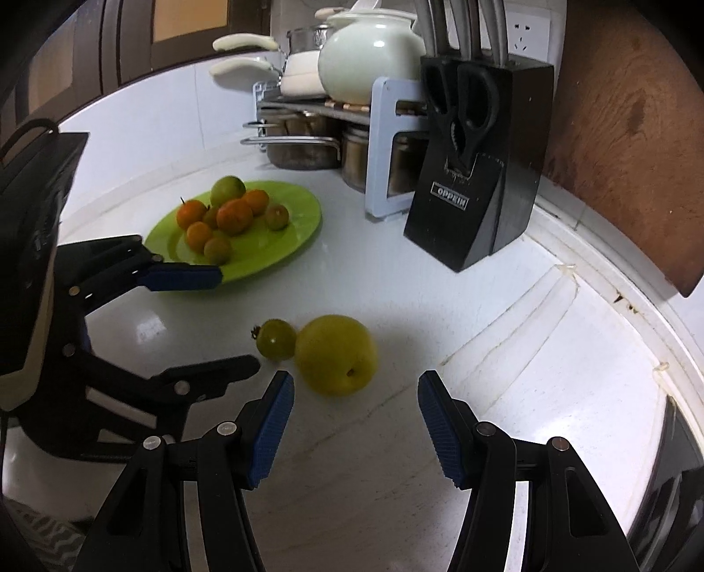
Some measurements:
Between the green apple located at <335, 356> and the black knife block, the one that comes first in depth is the green apple.
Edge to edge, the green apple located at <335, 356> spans 0.046 meters.
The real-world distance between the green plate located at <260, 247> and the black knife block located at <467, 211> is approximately 0.207 meters.
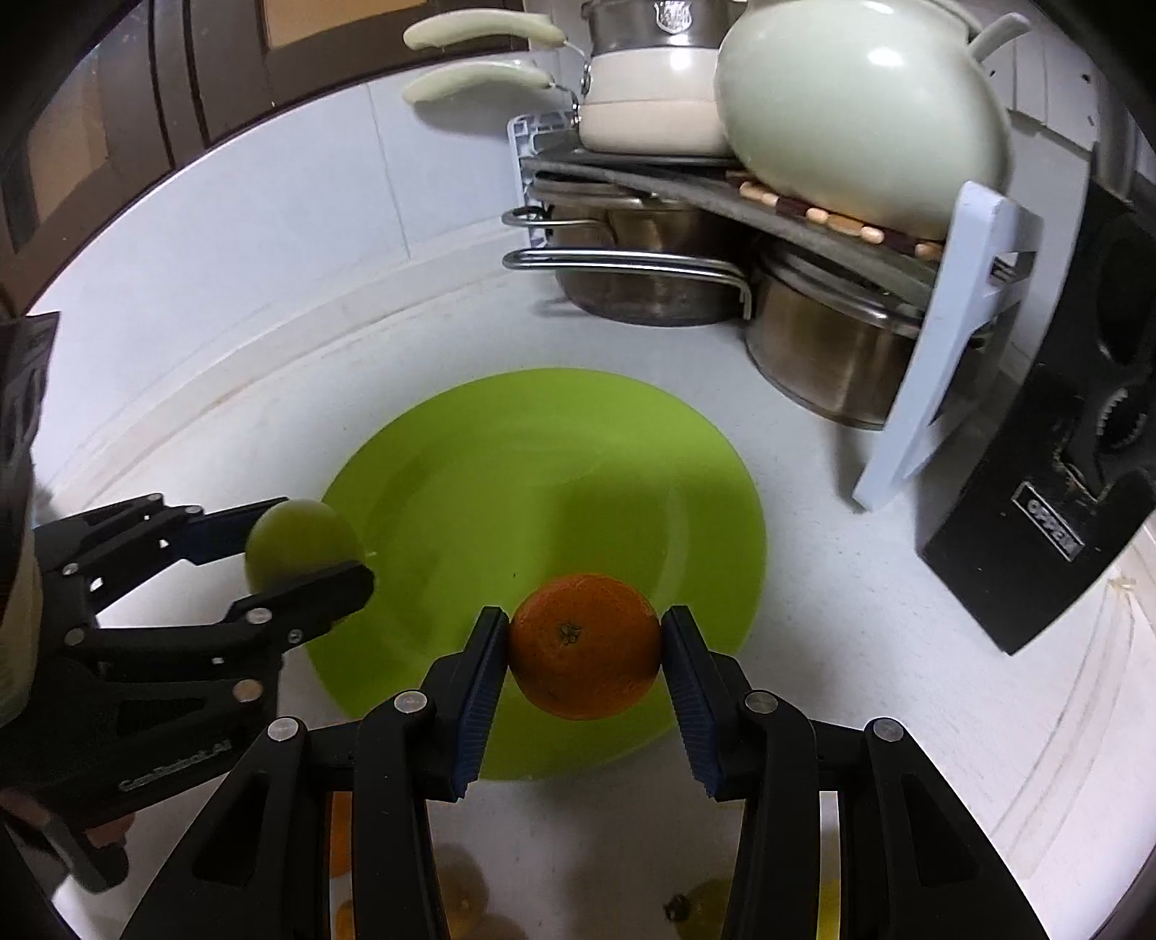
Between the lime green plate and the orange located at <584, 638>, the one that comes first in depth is the orange.
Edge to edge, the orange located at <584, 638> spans 0.038 meters.
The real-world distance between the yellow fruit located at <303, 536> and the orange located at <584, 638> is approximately 0.103 meters.
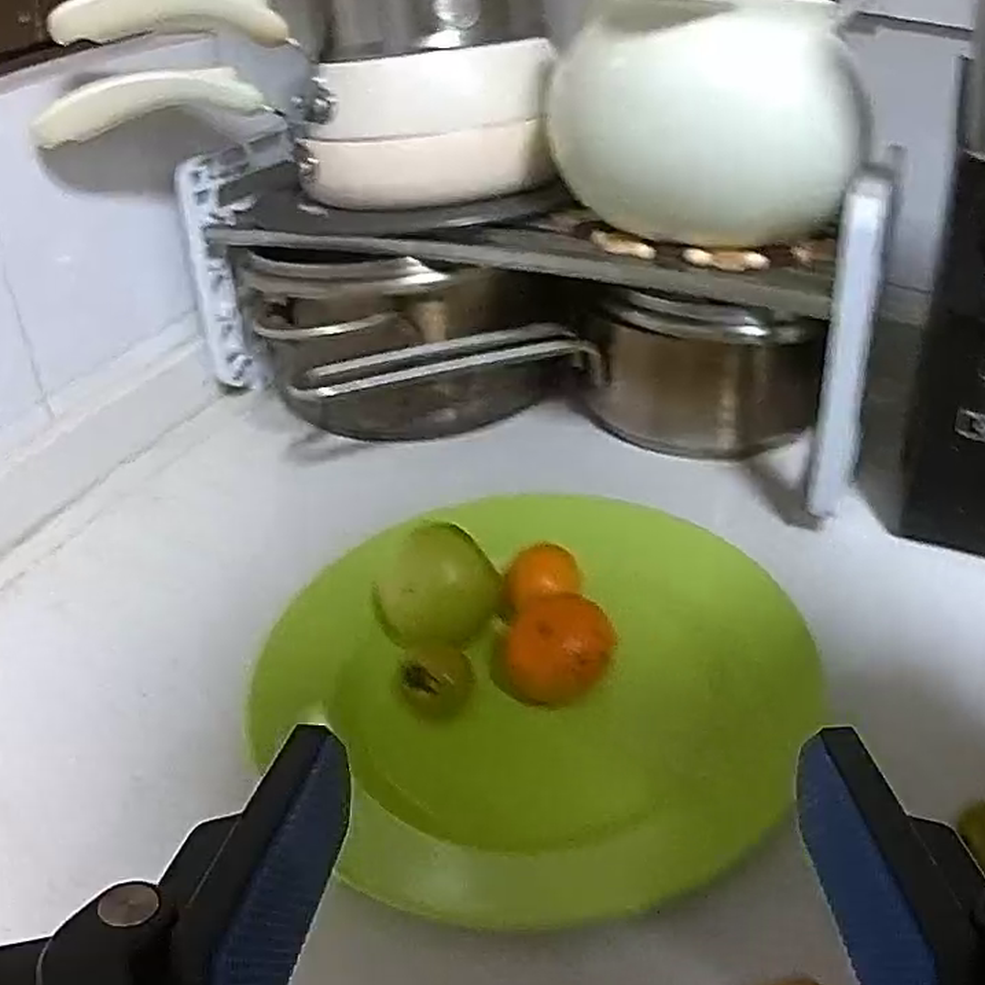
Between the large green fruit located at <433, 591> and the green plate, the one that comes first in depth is the green plate.
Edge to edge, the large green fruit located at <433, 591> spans 0.047 meters.
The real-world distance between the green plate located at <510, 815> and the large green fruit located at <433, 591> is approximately 0.094 meters.
